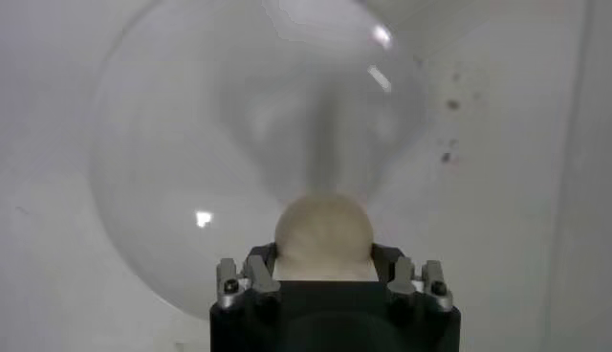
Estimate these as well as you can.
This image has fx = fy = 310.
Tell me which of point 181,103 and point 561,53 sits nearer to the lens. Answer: Should be point 181,103.
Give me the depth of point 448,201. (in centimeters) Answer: It's about 33.6 cm away.
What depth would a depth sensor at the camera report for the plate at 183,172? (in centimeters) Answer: That's 28.8 cm.
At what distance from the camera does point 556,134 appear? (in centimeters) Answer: Somewhere near 34.8 cm.
